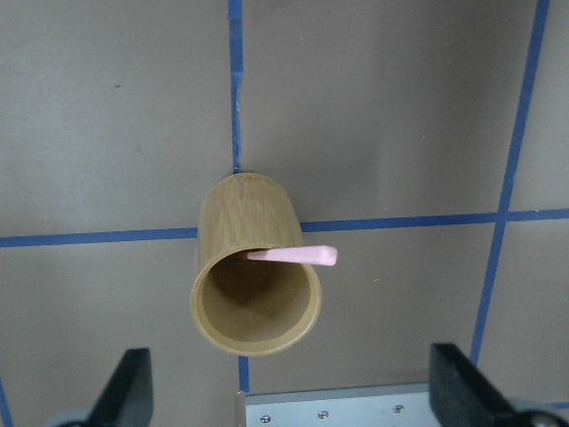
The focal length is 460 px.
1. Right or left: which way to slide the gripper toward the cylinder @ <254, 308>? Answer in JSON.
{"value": "left"}
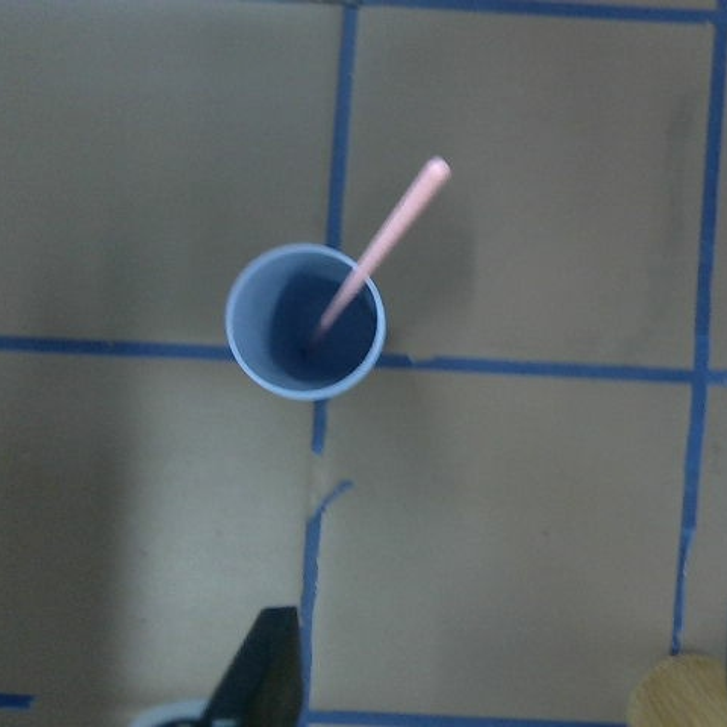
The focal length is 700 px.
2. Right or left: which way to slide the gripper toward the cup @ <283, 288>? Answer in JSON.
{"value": "left"}
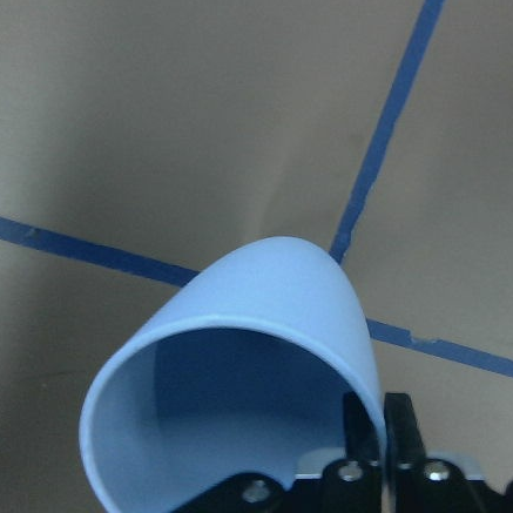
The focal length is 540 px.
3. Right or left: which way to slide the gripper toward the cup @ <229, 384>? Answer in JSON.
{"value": "left"}
